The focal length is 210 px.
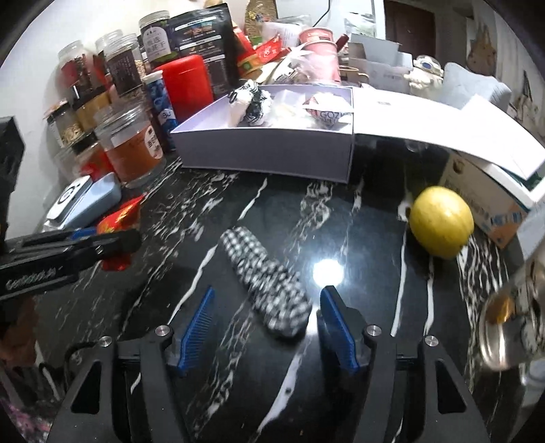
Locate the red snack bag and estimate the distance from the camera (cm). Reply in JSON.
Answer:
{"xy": [118, 228], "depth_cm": 13.0}

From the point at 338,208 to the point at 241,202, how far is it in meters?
0.096

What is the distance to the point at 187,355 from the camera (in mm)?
66

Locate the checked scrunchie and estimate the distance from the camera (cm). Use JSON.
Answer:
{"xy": [264, 286], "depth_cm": 13.5}

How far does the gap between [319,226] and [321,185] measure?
2.22 inches

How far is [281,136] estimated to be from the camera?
19.2cm

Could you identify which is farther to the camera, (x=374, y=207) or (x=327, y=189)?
(x=327, y=189)

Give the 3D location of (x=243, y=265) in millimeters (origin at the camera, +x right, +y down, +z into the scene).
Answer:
(-18, 24, 151)

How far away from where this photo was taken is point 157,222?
0.691 feet

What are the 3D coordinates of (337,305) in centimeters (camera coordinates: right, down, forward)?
(3.4, 3.6, 9.5)

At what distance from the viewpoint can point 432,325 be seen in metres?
0.108

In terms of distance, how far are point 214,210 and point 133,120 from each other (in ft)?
0.569

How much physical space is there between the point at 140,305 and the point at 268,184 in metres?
0.176

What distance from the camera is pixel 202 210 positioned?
0.694ft

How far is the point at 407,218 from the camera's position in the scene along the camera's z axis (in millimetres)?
171

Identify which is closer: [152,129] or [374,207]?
[374,207]

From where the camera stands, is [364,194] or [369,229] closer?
[369,229]

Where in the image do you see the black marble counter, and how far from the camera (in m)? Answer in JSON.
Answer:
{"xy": [358, 273], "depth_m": 0.146}

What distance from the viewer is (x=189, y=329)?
0.253 ft

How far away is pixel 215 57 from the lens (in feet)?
1.011
